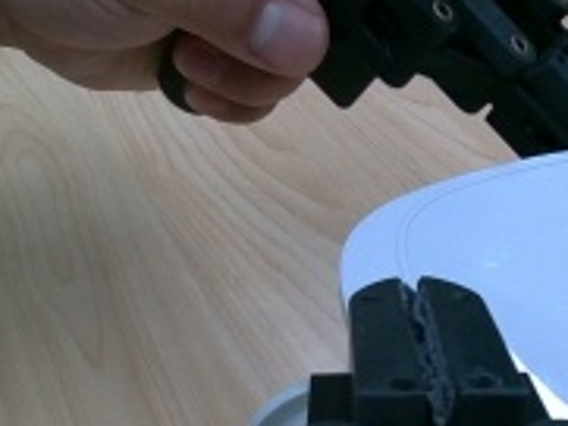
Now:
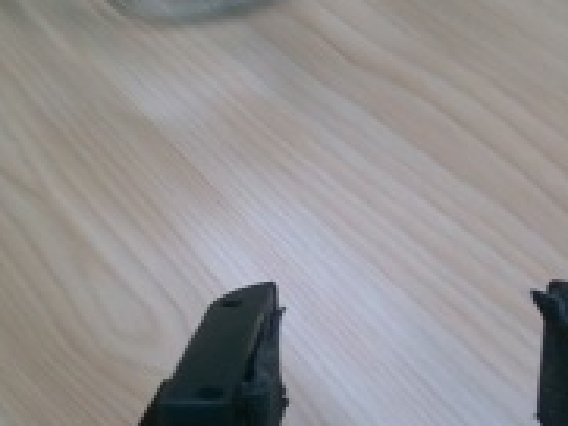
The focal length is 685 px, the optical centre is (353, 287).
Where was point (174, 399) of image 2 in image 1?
on the gripper
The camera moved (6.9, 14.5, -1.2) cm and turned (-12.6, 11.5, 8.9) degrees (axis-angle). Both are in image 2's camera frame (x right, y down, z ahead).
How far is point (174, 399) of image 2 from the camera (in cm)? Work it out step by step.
In image 1: it moves with the camera, so can't triangulate
Estimated depth ≈ 7.1 cm
